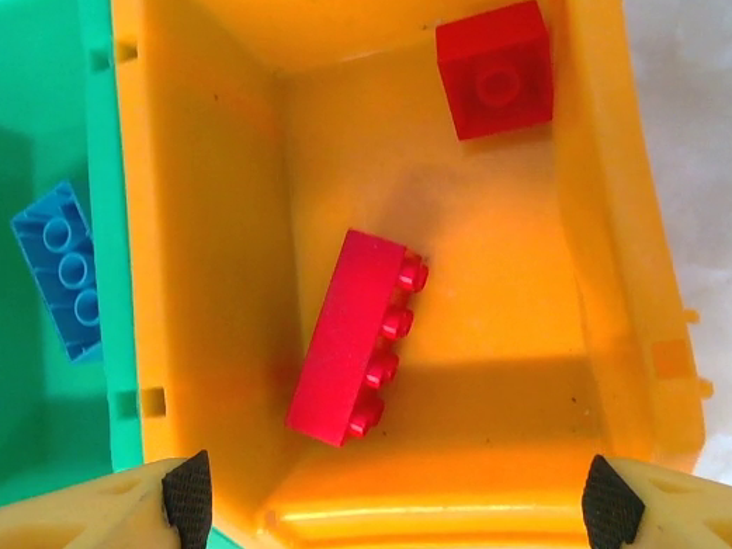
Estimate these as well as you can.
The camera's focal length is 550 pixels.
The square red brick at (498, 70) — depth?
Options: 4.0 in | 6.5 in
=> 6.5 in
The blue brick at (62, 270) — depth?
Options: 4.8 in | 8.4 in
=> 8.4 in
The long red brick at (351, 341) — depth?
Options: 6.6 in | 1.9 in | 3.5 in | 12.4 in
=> 6.6 in
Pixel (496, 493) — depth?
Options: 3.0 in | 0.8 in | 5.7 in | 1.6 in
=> 5.7 in
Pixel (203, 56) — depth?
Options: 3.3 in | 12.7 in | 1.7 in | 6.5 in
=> 6.5 in
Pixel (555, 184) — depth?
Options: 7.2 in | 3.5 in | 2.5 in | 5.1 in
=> 7.2 in
